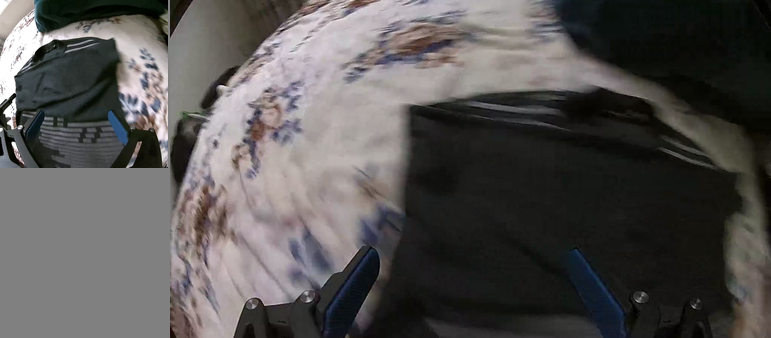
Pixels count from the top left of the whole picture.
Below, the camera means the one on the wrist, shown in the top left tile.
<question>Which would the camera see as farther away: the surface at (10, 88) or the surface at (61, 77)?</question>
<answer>The surface at (10, 88).</answer>
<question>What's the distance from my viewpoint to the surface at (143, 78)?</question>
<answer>About 18.9 centimetres.</answer>
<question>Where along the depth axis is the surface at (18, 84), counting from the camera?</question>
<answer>About 33.3 centimetres.</answer>
